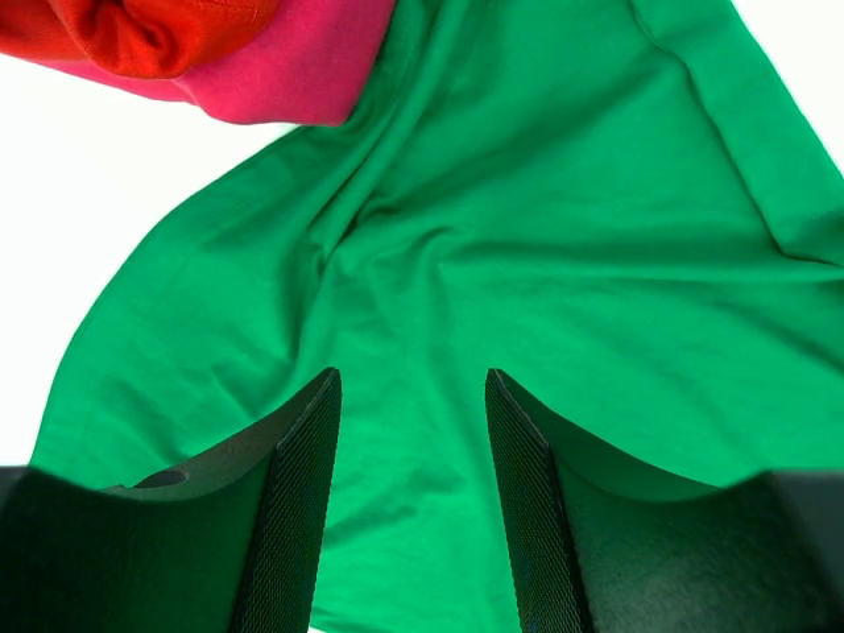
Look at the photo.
- Left/right offset of the green cloth at pixel x=582, y=197 with respect to the end effector? [millimetres]
- 79mm to the right
- What advance is still needed to bring the fingertips level with the green cloth at pixel x=582, y=197? [millimetres]
- about 117mm
